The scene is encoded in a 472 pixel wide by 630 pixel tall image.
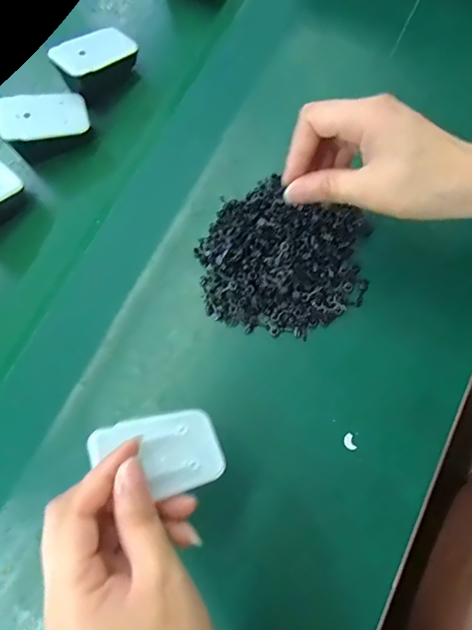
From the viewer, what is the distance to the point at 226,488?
0.312 metres

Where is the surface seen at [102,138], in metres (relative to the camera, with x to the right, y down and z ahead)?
(-0.117, -0.154, 0.405)

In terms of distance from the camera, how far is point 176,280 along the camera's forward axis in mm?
355

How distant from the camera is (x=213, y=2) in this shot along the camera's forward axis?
43.8cm

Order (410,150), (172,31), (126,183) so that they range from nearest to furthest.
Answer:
(410,150) < (126,183) < (172,31)

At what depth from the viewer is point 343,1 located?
0.413m

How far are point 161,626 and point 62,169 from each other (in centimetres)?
35.6

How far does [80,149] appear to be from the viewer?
0.407m

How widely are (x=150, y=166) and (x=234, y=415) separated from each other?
0.219 meters

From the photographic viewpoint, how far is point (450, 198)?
25.8 centimetres

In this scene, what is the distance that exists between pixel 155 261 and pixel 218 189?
7.8 centimetres

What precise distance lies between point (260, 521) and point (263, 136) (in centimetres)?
29.9

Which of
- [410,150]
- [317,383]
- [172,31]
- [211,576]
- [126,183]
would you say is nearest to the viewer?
[410,150]

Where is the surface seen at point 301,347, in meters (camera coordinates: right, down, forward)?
(0.047, 0.024, 0.334)

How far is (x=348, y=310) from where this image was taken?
33.6cm

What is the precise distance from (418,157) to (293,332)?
14.2cm

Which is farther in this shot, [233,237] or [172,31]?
[172,31]

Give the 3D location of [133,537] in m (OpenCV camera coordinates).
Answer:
(-0.047, 0.101, 0.211)

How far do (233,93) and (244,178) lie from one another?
0.092 m

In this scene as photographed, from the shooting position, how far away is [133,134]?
0.399 m

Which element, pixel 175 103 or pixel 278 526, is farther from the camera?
pixel 175 103

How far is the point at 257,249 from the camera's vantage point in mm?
344
